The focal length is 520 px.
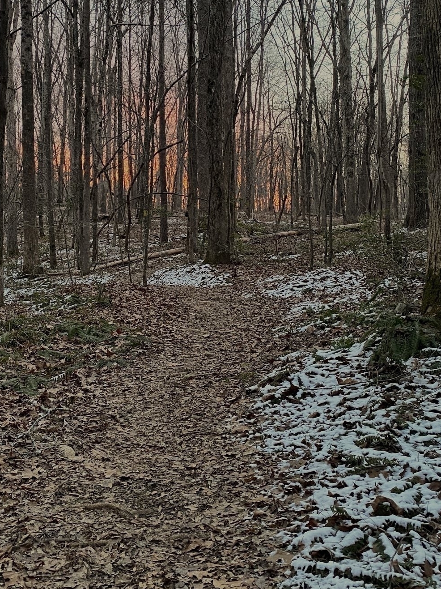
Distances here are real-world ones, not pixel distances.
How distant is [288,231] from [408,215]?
5.09 meters

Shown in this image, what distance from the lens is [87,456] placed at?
14.1 ft

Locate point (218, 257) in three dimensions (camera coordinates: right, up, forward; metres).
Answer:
(-0.08, 0.88, 12.18)

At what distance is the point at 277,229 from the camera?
1912 centimetres

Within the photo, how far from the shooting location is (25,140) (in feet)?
37.0

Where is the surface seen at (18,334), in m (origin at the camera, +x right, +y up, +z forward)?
(-2.70, -0.52, 6.78)

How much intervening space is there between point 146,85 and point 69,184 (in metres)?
18.2

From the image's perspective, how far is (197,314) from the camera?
28.8ft

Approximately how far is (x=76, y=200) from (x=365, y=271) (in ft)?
24.8

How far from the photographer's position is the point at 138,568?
304cm

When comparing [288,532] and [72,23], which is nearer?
[288,532]

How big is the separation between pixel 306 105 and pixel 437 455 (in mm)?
10445

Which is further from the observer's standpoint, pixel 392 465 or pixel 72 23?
pixel 72 23

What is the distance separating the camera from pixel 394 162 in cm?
1793

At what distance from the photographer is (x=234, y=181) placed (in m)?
17.0

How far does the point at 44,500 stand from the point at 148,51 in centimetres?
792

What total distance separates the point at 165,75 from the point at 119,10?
694 cm

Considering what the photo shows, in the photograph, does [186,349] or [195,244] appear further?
[195,244]

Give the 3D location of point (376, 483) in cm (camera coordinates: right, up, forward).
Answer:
(95, -115, 342)

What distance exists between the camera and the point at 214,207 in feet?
39.2

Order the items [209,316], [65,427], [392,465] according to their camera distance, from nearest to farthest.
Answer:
1. [392,465]
2. [65,427]
3. [209,316]

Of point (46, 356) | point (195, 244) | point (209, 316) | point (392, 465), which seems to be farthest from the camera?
point (195, 244)

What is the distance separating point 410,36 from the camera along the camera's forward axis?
11838 millimetres
